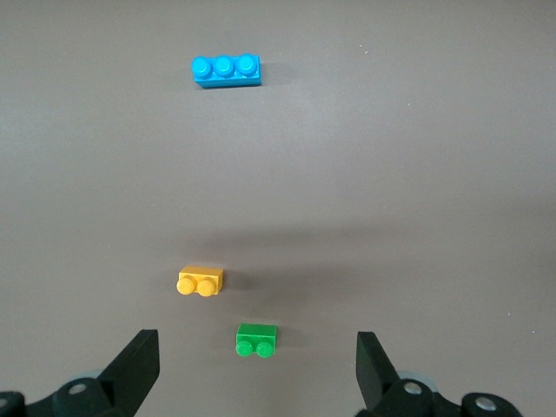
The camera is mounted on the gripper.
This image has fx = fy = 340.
Vertical direction in the photo, the blue three-stud brick at (222, 71) to the yellow block at (201, 280): down.
Direction to move the gripper sideways, away from the blue three-stud brick at (222, 71): right.
Horizontal side of the yellow block at (201, 280) where the fingertips appear: right
The displacement taking the small green brick at (254, 338) to the yellow block at (201, 280), expressed in the camera's left/right, up/down and forward/back, is 0.079 metres to the left, 0.096 metres up and 0.016 metres back.
